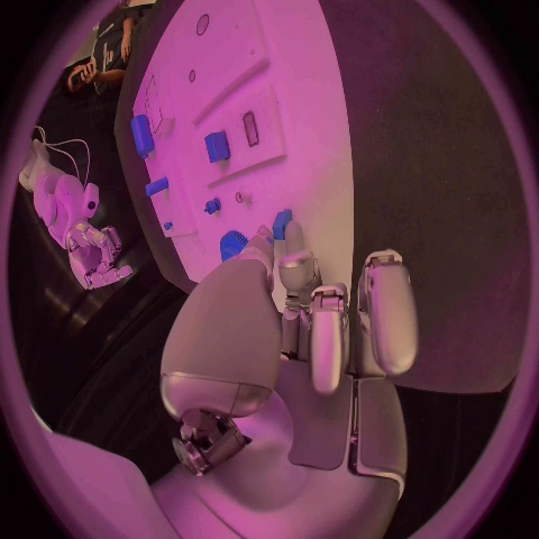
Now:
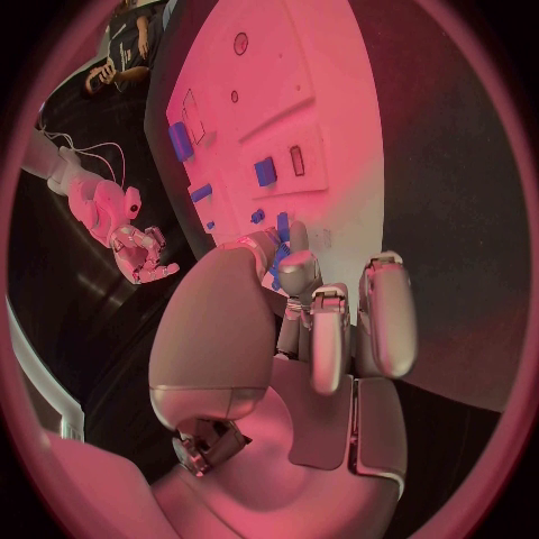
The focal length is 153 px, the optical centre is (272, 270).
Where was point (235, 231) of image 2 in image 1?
[191, 229]
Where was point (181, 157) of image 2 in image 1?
[141, 151]
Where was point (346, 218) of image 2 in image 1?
[309, 188]
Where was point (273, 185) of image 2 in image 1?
[226, 163]
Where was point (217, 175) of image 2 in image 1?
[173, 166]
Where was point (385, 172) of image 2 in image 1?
[350, 126]
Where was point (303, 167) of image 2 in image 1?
[257, 135]
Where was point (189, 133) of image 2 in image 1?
[150, 124]
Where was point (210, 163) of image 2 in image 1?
[168, 154]
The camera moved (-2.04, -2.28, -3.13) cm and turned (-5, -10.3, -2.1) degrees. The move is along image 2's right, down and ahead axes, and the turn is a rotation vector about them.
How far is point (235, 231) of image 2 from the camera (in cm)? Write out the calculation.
In image 1: (191, 229)
Lens distortion: too large to triangulate
Depth ≈ 28.1 cm
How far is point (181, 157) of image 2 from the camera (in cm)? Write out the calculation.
In image 1: (141, 151)
Lens distortion: too large to triangulate
Depth ≈ 23.1 cm
